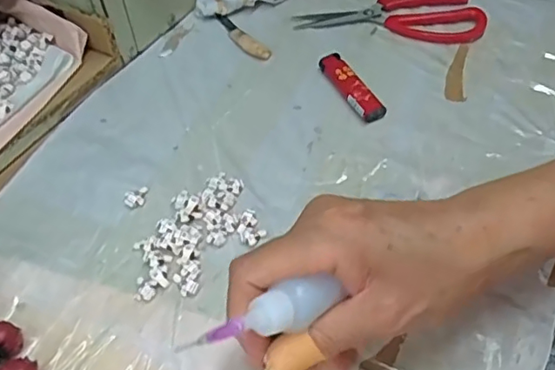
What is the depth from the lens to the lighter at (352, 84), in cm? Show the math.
Opposite edges: (323, 56), (379, 120)
Actual size across the view ≈ 6.5 cm
Apparent size = √((379 − 323)² + (120 − 56)²) = 85 px
Focal length ≈ 560 px
Depth = focal length × actual size ÷ apparent size = 560 × 6.5 ÷ 85 = 42.8 cm
